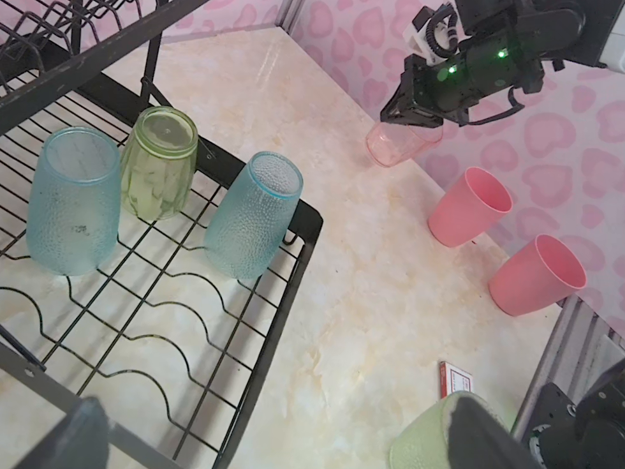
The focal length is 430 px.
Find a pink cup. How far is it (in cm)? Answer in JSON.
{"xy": [543, 274], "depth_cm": 56.5}
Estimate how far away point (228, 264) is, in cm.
45.6
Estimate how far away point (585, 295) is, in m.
0.717
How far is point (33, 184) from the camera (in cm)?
34.7
